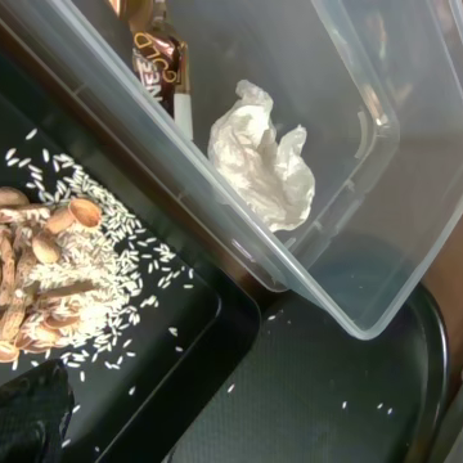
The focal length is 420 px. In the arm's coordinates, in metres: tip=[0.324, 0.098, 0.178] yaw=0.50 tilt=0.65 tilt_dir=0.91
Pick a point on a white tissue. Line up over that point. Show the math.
White tissue: pixel (264, 167)
Spot straight below the gripper: (95, 234)
Offset right in the picture ≈ 0.091 m
Offset up in the picture ≈ 0.038 m
Picture right, in the arm's axes = (cos(yaw), sin(yaw)) = (cos(0.50), sin(0.50)) = (0.878, 0.479)
Picture up, in the arm's axes = (-sin(yaw), cos(yaw)) = (-0.479, 0.878)
Move = offset right × picture right + offset up × picture up = 0.091 × (0.878, 0.479) + 0.038 × (-0.479, 0.878) = (0.062, 0.077) m
Goal = tip + move = (0.324, 0.098) + (0.062, 0.077) = (0.386, 0.175) m
Length of the move = √(0.062² + 0.077²) = 0.099 m
Already lined up (within 0.02 m)? 0.099 ≥ 0.02, so no
